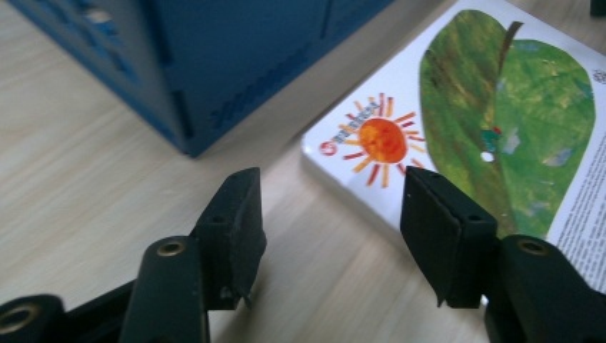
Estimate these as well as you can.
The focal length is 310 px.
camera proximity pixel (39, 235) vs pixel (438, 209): pixel (438, 209)
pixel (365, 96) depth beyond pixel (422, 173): 5.7 cm
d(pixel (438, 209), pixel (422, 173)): 1.7 cm
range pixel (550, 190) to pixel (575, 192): 1.1 cm
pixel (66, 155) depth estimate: 12.6 cm
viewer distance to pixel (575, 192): 13.5 cm
